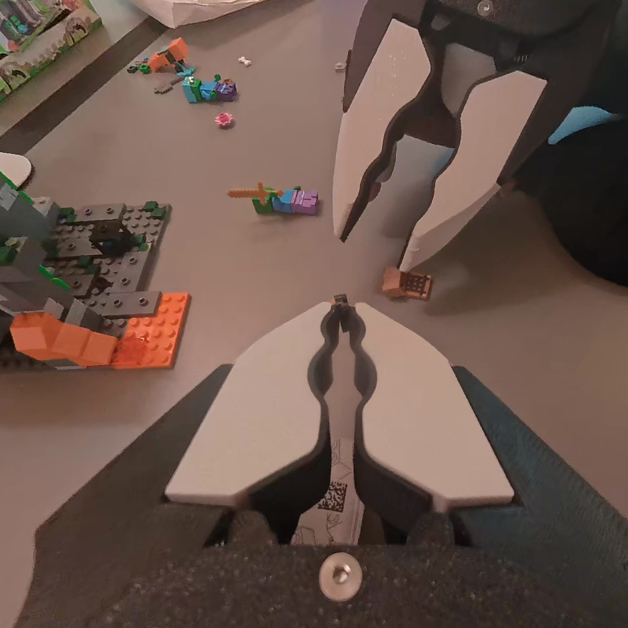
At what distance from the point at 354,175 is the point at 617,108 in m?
0.196

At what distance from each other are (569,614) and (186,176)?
317 mm

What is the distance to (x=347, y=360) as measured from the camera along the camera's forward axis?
0.186 metres

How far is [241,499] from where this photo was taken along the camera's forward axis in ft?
0.204

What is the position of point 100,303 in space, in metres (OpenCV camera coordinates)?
(-0.127, -0.005, 0.230)

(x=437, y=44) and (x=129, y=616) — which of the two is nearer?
(x=129, y=616)

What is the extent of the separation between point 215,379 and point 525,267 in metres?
0.185

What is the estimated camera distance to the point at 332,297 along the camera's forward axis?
20.8cm

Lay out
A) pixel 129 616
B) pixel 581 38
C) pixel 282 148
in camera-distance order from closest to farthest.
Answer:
pixel 129 616 < pixel 581 38 < pixel 282 148

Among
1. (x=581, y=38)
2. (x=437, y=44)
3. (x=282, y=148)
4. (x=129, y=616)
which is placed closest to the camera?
(x=129, y=616)

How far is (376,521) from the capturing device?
14.3 centimetres

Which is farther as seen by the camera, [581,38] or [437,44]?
[437,44]

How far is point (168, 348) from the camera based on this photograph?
205 mm

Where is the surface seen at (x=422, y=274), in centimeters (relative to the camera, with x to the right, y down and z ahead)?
(6.5, -2.2, 20.1)

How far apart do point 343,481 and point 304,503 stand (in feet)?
0.273

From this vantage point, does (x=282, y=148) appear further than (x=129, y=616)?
Yes

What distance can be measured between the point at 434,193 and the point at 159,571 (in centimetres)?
15.8

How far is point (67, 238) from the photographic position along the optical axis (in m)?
0.268

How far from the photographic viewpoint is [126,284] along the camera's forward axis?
0.760 ft

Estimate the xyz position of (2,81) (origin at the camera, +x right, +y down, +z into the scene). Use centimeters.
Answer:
(-30.1, -22.7, 39.5)

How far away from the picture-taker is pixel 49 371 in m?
0.216

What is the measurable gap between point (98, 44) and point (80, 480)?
48.9 centimetres

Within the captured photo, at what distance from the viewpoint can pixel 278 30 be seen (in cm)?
40.2
